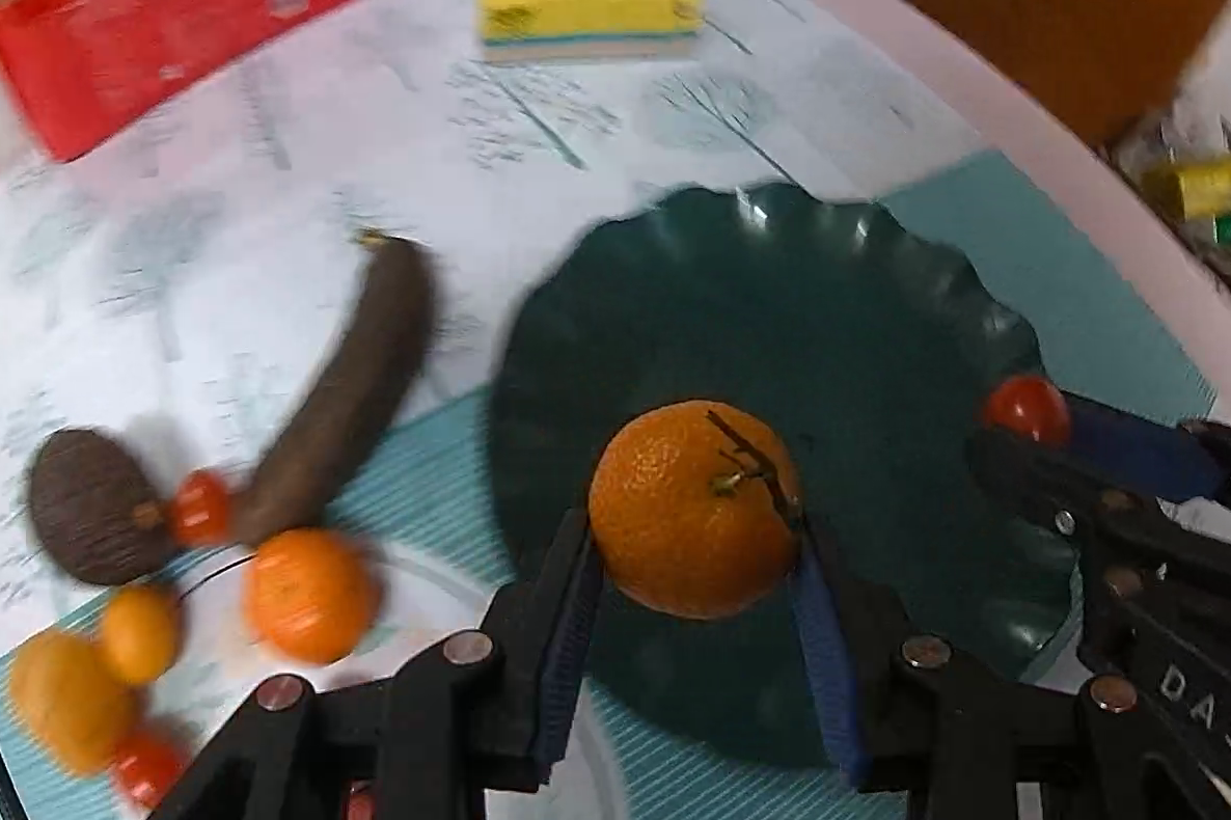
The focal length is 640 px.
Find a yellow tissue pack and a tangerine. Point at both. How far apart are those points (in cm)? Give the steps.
Yellow tissue pack: at (584, 3), depth ≈ 32.4 cm
Tangerine: at (696, 510), depth ≈ 9.8 cm
Difference in the image plane ≈ 24.2 cm
Depth difference = 32.4 - 9.8 = 22.6 cm
Distance = √(difference in the image plane² + depth difference²) = √(24.2² + 22.6²) = 33.1 cm
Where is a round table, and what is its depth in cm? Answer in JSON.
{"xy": [872, 21], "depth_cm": 45.1}
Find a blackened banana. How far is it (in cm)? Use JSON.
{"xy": [346, 393], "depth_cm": 19.7}
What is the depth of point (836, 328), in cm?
27.3
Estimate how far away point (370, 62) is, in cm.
34.0
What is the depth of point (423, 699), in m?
0.064
